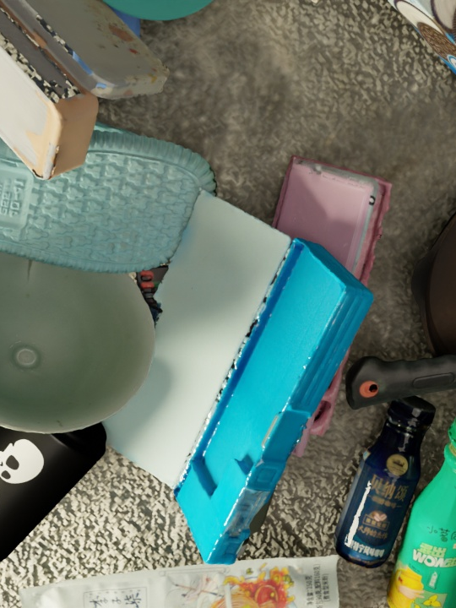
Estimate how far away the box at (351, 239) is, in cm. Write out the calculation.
Opposite edges: (368, 174), (294, 453)
True size ≈ 23.5 cm
Apparent size = sqrt((368 - 294)^2 + (453 - 174)^2) = 289 px
Focal length ≈ 770 px
Distance from the camera = focal length * true size / apparent size = 770 * 23.5 / 289 = 62.6 cm
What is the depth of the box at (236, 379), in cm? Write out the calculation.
Opposite edges: (333, 257), (193, 540)
True size ≈ 24.8 cm
Apparent size = sqrt((333 - 193)^2 + (540 - 257)^2) = 316 px
Distance from the camera = focal length * true size / apparent size = 770 * 24.8 / 316 = 60.4 cm
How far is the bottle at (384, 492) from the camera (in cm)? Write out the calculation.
Opposite edges: (419, 397), (354, 563)
True size ≈ 16.3 cm
Apparent size = sqrt((419 - 354)^2 + (563 - 397)^2) = 178 px
Distance from the camera = focal length * true size / apparent size = 770 * 16.3 / 178 = 70.5 cm
